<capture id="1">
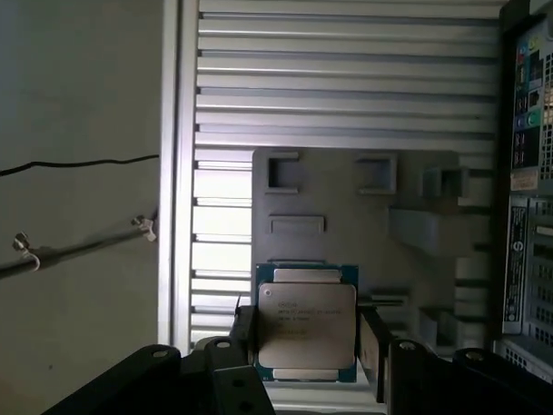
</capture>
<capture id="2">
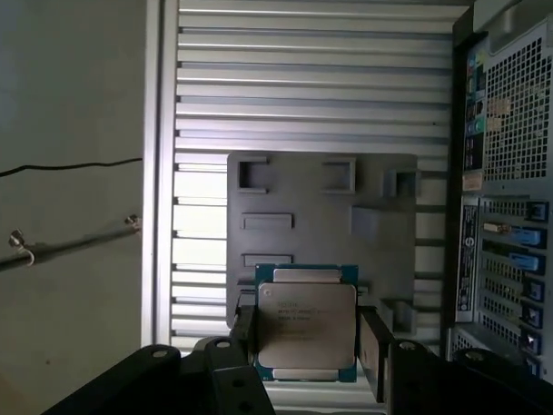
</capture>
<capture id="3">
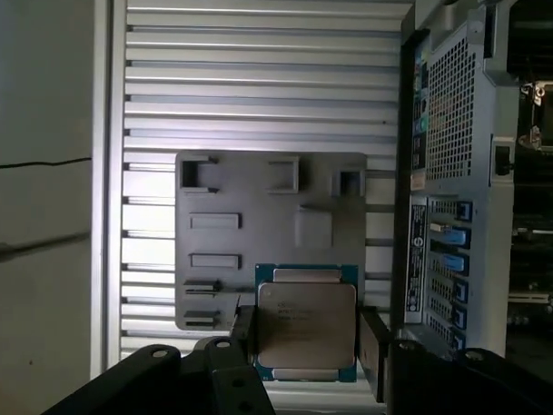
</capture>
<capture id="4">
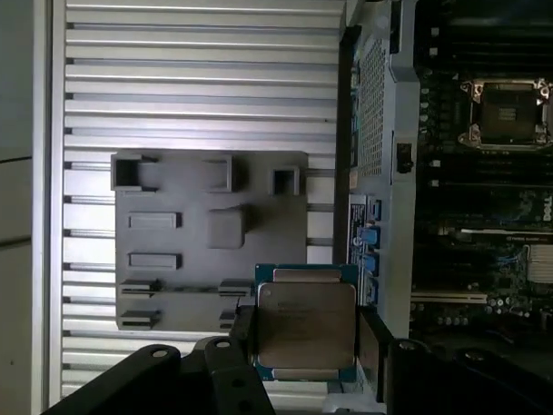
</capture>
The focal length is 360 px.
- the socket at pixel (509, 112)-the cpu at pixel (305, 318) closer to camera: The cpu.
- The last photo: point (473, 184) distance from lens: 38.1 cm.
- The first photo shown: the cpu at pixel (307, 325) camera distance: 15.6 cm.
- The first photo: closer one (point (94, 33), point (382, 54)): Point (382, 54).
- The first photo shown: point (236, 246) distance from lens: 39.0 cm.
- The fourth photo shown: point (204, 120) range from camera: 40.9 cm.
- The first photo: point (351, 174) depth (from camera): 37.7 cm.
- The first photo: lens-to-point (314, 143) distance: 38.3 cm.
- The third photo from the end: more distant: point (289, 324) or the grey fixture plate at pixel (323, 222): The grey fixture plate at pixel (323, 222).
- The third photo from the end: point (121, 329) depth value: 129.6 cm.
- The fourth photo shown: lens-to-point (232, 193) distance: 40.5 cm.
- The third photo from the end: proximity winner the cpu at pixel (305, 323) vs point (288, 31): The cpu at pixel (305, 323).
